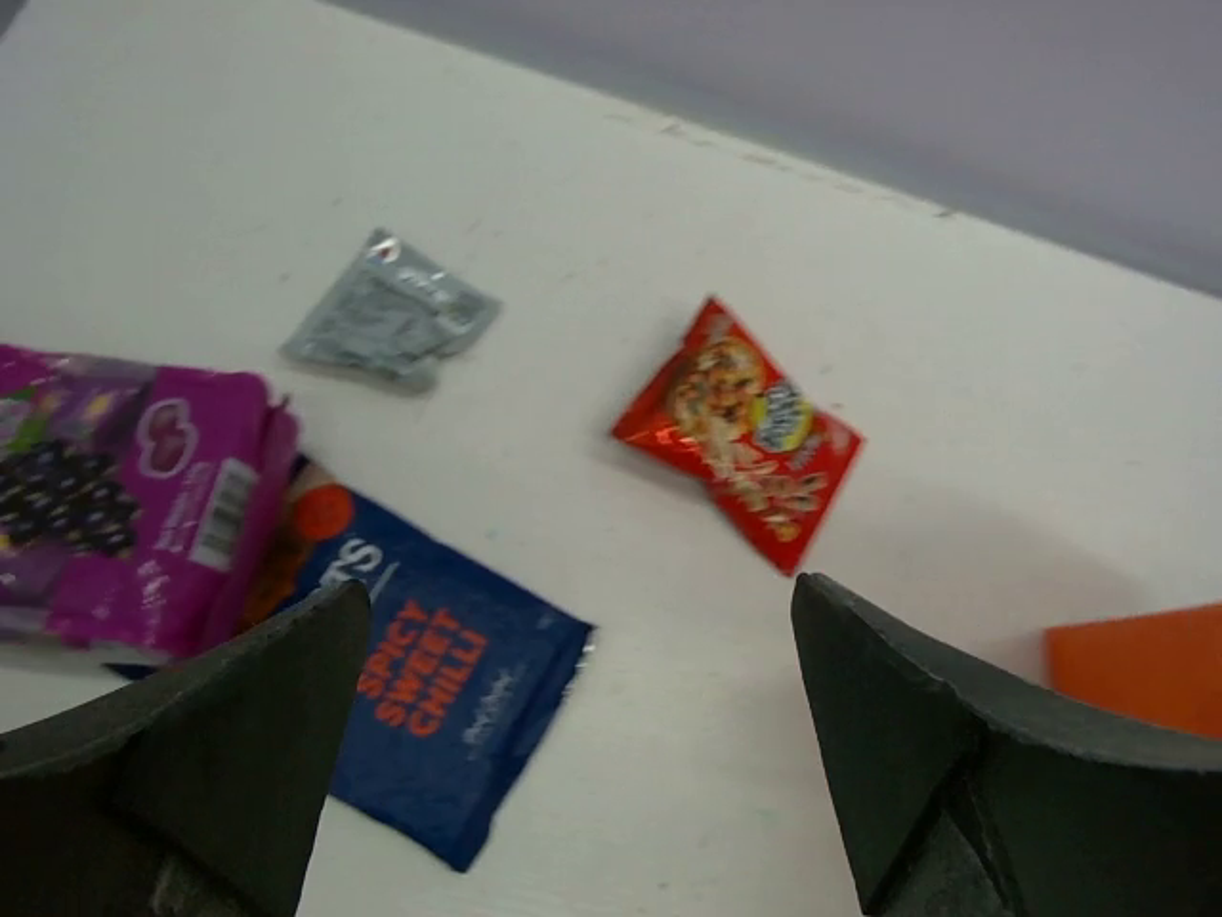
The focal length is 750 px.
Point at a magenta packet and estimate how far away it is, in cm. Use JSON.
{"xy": [136, 488], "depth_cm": 31.6}
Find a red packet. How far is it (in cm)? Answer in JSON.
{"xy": [741, 430], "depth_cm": 44.0}
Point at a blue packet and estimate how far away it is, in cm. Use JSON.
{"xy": [447, 698], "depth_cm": 37.4}
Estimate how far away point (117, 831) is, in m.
0.07
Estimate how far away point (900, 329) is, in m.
0.55
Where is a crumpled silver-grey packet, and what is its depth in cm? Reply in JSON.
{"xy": [392, 308], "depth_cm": 44.1}
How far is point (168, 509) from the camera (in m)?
0.31
